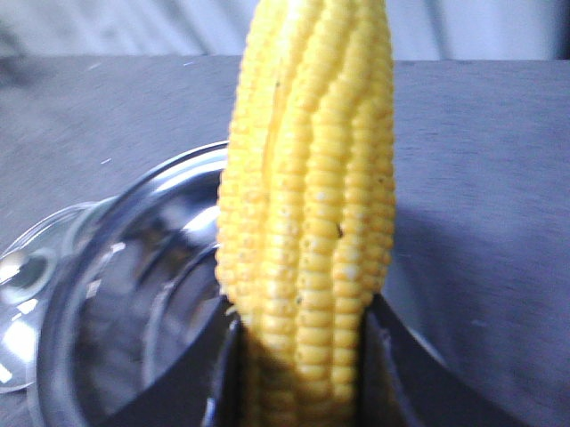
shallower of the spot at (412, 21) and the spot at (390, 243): the spot at (390, 243)
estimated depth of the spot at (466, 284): 34cm
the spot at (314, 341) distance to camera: 9cm
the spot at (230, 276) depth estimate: 10cm
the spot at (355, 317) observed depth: 9cm
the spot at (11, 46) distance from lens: 101cm
